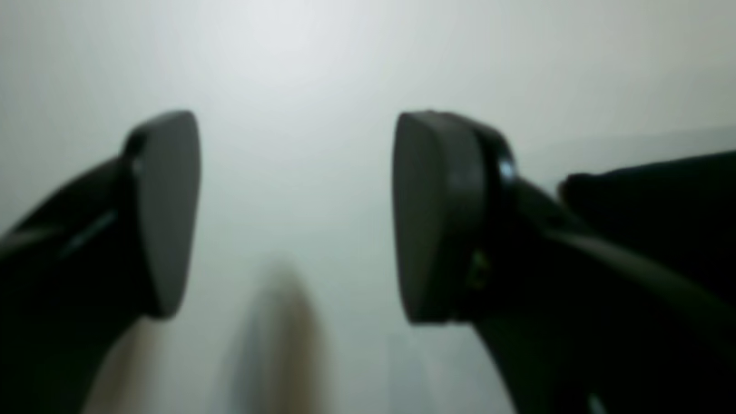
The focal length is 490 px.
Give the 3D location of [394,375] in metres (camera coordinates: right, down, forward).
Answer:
(0.009, 0.061, 0.187)

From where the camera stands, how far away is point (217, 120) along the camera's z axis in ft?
0.58

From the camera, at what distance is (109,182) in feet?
0.26

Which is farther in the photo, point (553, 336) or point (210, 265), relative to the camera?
point (210, 265)

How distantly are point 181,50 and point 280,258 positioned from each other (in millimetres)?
86

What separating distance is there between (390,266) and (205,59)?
105 millimetres

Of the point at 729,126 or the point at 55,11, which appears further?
the point at 729,126

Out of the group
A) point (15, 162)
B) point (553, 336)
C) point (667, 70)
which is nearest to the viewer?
point (553, 336)

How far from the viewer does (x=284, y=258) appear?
0.588 feet

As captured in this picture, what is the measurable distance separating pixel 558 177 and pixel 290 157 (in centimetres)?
11.2

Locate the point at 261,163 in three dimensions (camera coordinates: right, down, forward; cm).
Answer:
(-4.0, -1.6, 17.9)

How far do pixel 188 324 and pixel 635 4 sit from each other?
0.782ft

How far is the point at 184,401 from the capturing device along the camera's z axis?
16.5 cm

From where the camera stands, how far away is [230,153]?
0.18m

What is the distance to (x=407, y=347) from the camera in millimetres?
189

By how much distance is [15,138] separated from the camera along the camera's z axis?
0.508ft

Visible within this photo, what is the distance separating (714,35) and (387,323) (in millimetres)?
208

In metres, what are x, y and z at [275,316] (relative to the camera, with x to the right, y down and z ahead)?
(-0.034, 0.039, 0.176)

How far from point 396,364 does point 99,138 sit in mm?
135

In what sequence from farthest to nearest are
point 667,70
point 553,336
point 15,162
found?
point 667,70
point 15,162
point 553,336

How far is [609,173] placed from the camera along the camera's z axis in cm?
21.9

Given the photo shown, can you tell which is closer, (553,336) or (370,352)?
(553,336)

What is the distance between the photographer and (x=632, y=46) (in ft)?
0.77
